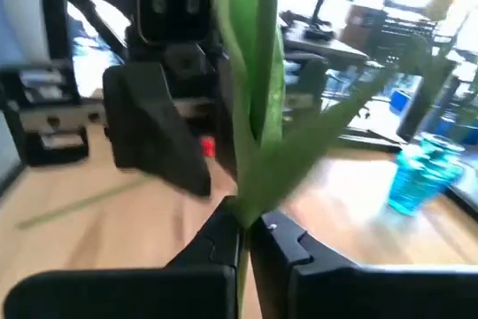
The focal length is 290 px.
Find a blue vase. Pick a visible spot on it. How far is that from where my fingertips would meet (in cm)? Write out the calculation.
Where the fingertips would meet: at (249, 209), depth ~ 10.9 cm
Blue vase: at (430, 169), depth ~ 43.0 cm
Forward = object depth - fingertip depth = 43.0 - 10.9 = 32.1 cm
Right of the fingertips ~ 30.4 cm
Down from the fingertips ~ -0.5 cm
Straight-line distance = sqrt(forward**2 + right**2 + down**2) = sqrt(32.1**2 + 30.4**2 + (-0.5)**2) = 44.2 cm
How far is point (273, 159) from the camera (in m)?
0.09
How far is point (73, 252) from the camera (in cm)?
31.1
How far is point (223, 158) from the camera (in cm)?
15.6
